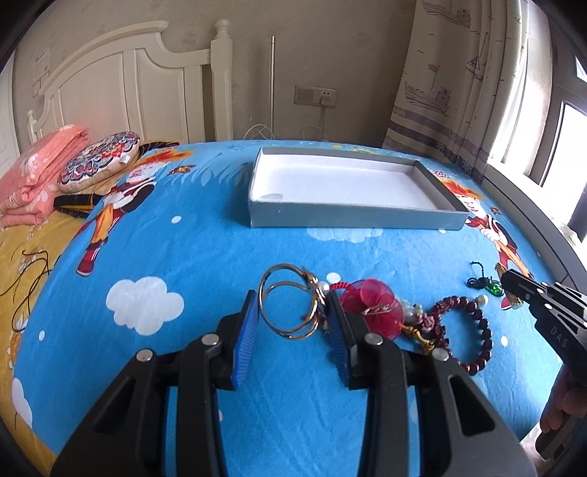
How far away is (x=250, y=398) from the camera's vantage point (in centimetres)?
12.0

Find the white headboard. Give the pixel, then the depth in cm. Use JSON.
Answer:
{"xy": [147, 96], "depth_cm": 69.0}

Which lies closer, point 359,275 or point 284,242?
point 359,275

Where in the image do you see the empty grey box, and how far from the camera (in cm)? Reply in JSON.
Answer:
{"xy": [352, 190], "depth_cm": 30.9}

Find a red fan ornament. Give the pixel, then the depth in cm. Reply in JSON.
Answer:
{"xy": [370, 306], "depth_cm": 14.2}

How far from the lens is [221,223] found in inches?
9.68

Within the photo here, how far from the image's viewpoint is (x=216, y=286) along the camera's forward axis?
18.5cm

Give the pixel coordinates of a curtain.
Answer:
(459, 73)

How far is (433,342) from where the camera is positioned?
0.461 feet

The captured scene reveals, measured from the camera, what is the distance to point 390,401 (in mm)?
44

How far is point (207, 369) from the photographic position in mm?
58

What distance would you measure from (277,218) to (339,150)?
20.1 centimetres

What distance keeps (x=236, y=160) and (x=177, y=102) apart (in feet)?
2.326

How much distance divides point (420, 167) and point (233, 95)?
2.658 feet

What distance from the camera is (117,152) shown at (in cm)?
53.2

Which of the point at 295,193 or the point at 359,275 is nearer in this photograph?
the point at 359,275

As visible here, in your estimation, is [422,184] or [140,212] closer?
[140,212]

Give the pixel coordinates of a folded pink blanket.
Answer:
(32, 173)

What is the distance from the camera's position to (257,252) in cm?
21.6

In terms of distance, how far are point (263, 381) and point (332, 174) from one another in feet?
0.999

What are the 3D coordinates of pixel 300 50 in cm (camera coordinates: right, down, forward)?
(3.3, -76.9, 67.1)

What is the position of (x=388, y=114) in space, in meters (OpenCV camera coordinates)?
(0.438, -0.582, 0.848)

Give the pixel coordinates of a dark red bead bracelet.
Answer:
(466, 330)
